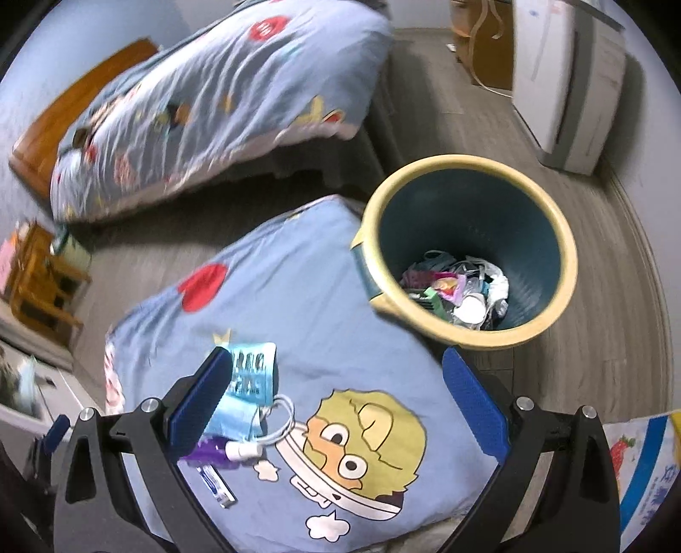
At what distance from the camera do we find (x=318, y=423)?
23.2cm

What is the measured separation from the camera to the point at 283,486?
0.204 metres

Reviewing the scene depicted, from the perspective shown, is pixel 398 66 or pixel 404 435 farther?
pixel 398 66

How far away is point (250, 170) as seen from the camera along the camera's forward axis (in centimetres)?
56.5

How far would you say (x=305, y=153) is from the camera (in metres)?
0.493

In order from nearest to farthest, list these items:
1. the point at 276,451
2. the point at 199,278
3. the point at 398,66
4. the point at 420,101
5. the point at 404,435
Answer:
the point at 404,435 < the point at 276,451 < the point at 199,278 < the point at 420,101 < the point at 398,66

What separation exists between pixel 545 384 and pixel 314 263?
48.7cm

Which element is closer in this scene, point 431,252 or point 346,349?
point 346,349

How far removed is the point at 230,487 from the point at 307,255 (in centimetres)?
30.3

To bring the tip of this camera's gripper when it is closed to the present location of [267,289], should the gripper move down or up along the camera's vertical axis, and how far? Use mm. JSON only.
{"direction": "up", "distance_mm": 24}

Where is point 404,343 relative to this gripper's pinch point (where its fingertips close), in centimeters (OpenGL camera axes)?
(6.4, -2.7, -11.6)

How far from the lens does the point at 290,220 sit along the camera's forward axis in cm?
35.5

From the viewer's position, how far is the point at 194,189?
0.626 meters

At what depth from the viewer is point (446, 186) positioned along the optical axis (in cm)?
33.7

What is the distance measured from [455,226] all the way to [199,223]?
2.591 feet

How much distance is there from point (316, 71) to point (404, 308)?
313 mm

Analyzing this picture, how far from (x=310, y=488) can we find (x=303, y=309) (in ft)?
0.649

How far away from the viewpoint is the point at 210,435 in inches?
8.91

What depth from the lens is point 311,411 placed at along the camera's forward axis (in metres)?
0.239

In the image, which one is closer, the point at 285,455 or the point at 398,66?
the point at 285,455

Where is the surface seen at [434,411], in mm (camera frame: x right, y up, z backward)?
(90, -122, -208)

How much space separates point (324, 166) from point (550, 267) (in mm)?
433

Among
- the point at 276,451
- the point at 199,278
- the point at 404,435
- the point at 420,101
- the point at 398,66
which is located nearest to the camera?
the point at 404,435

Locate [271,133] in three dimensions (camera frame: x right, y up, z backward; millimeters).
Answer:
(-100, 224, -350)

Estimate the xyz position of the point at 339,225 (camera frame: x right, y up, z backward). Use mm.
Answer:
(4, 69, -331)

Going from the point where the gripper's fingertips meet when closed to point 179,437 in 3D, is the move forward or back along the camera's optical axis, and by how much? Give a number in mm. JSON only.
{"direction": "back", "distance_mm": 71}

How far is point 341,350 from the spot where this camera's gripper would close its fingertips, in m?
0.134
